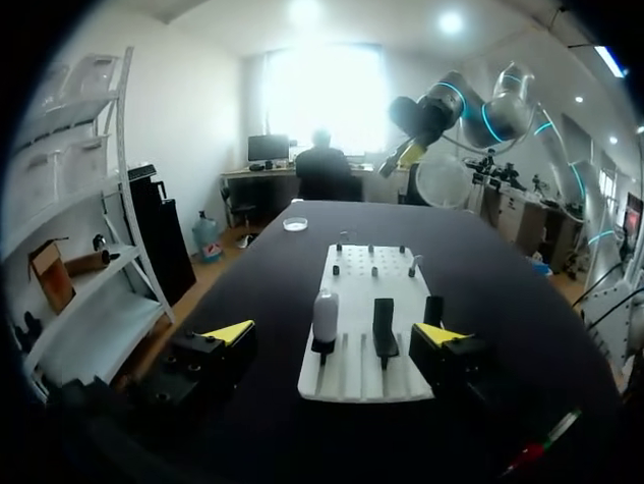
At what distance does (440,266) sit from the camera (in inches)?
13.35

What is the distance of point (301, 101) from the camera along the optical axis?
7.991ft

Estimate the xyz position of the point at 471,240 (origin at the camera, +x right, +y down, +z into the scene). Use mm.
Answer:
(364, -4, 431)

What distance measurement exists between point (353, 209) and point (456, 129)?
2.681 meters

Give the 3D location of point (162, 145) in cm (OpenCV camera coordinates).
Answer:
(-143.3, -86.3, 136.8)

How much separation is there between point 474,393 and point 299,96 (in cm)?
313.0

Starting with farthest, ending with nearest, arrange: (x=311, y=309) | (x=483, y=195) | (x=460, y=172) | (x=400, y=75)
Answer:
(x=400, y=75) → (x=483, y=195) → (x=460, y=172) → (x=311, y=309)

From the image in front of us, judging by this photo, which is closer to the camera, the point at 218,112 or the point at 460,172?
the point at 460,172

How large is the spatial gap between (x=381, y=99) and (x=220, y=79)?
2040 millimetres

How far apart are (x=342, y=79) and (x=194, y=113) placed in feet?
6.048

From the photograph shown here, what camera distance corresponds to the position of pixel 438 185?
110.3 cm

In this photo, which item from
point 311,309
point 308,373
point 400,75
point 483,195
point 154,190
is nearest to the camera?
point 308,373

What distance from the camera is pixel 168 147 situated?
1.446 metres

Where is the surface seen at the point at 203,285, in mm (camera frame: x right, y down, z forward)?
(-959, 347, 1522)

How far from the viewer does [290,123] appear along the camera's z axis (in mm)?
2605

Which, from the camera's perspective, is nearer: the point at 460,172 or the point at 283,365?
the point at 283,365

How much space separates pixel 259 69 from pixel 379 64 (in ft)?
5.506

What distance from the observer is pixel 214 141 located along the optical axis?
207.5cm

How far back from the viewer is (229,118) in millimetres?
2243

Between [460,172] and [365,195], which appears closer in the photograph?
[460,172]

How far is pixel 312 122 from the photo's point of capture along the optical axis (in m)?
2.545

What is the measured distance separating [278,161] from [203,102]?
1.213 metres

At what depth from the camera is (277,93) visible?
2.433 metres
